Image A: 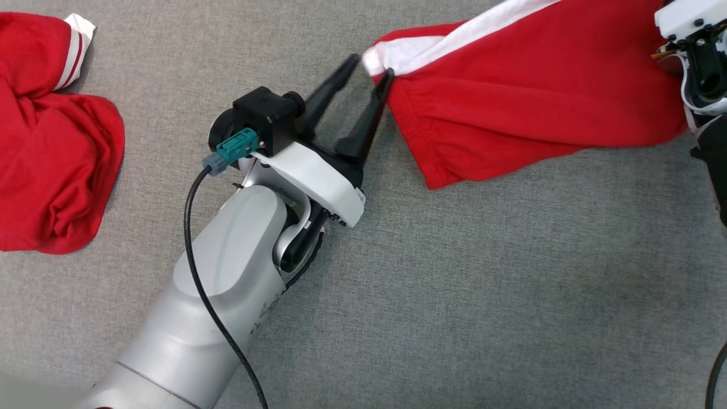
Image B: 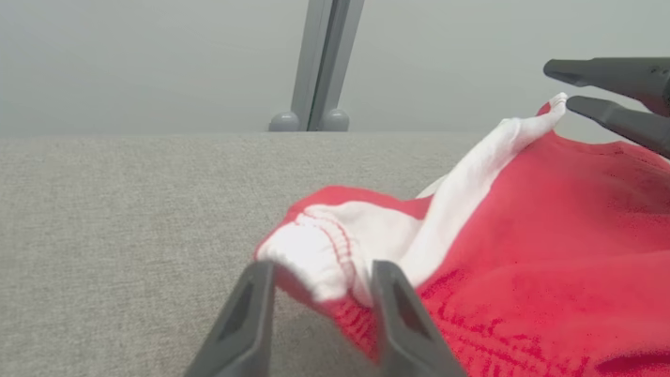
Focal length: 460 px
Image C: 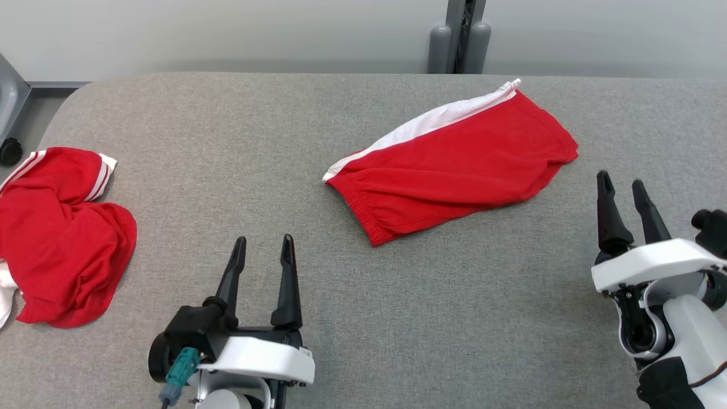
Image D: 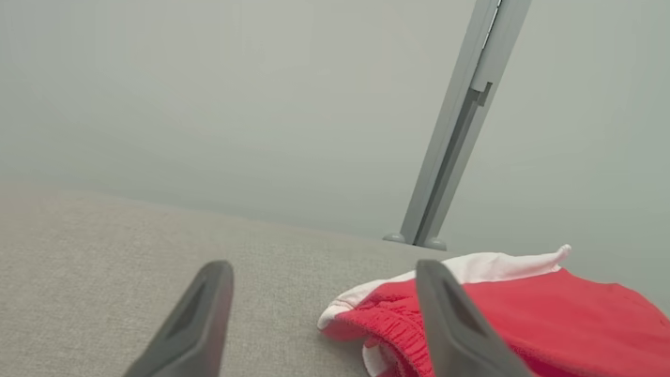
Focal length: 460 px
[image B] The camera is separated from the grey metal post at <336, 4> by 537 mm.
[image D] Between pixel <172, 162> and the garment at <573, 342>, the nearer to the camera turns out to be the garment at <573, 342>.
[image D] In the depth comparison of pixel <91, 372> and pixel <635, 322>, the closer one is pixel <91, 372>.
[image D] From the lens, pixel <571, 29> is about 650 mm away.
